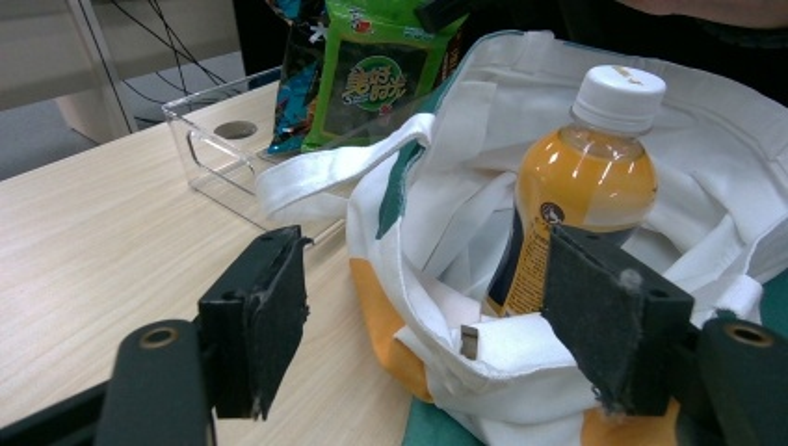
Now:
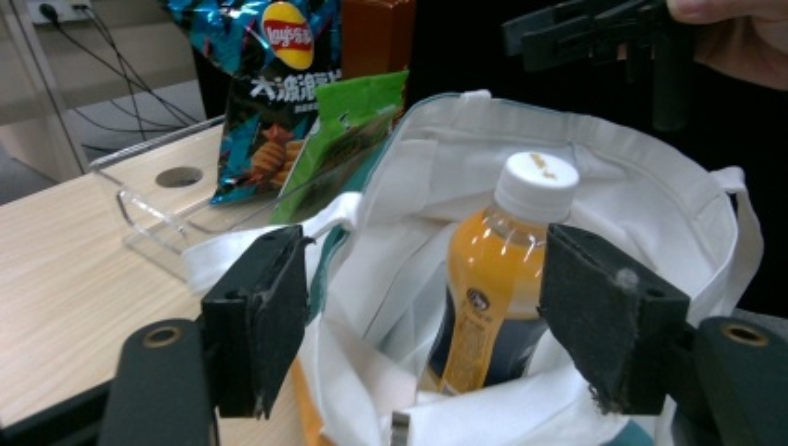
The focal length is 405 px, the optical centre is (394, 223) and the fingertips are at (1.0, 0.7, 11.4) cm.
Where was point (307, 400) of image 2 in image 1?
[384, 306]
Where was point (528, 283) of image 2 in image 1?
[607, 196]
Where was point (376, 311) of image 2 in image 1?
[432, 251]
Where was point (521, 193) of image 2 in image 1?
[604, 101]
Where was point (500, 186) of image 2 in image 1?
[580, 98]
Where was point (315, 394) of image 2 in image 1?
[394, 296]
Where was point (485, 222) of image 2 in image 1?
[561, 138]
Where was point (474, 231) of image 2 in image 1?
[549, 149]
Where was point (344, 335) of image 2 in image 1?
[409, 264]
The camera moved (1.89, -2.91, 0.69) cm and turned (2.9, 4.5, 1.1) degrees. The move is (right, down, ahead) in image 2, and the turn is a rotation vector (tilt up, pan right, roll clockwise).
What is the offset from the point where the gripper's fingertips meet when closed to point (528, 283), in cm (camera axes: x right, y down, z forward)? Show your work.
In image 1: (607, 196)
Lens distortion: small
Without the rotation = (607, 196) rotated by (-2.9, -4.5, -1.1) degrees = (567, 214)
Shift in y = 214 − 283 = -69 px
Pixels from centre = 214 − 223 = -9 px
Depth = (focal length × move down − pixels from centre × move ahead) ÷ shift = (405 × (-2.91) − (-9) × 0.69) ÷ (-69) = (-1178.55 − (-6.21)) ÷ (-69) = -1172.34 ÷ (-69) = 17.0 cm
Right of the camera = (x − centre x) × depth ÷ focal length = (528 − 394) × 17.0 ÷ 405 = 5.6 cm
Down from the camera = (y − centre y) × depth ÷ focal length = (283 − 223) × 17.0 ÷ 405 = 2.5 cm
From the fingertips = (right, down, depth) − fingertips = (5.6, 2.5, 17.0) − (1.0, 0.7, 11.4) = (4.6, 1.8, 5.6) cm
If I closed now, would that point be between the fingertips? no
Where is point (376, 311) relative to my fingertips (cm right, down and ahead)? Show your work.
In image 1: (432, 251)
Lens distortion: small
Without the rotation = (432, 251) rotated by (-2.9, -4.5, -1.1) degrees = (401, 271)
Shift in y = 271 − 311 = -40 px
Pixels from centre = 271 − 223 = 48 px
Depth = (focal length × move down − pixels from centre × move ahead) ÷ shift = (405 × (-2.91) − 48 × 0.69) ÷ (-40) = (-1178.55 − 33.12) ÷ (-40) = -1211.67 ÷ (-40) = 30.3 cm
Right of the camera = (x − centre x) × depth ÷ focal length = (376 − 394) × 30.3 ÷ 405 = -1.3 cm
Down from the camera = (y − centre y) × depth ÷ focal length = (311 − 223) × 30.3 ÷ 405 = 6.6 cm
From the fingertips = (right, down, depth) − fingertips = (-1.3, 6.6, 30.3) − (1.0, 0.7, 11.4) = (-2.3, 5.9, 18.9) cm
If I closed now, would that point be between the fingertips? no
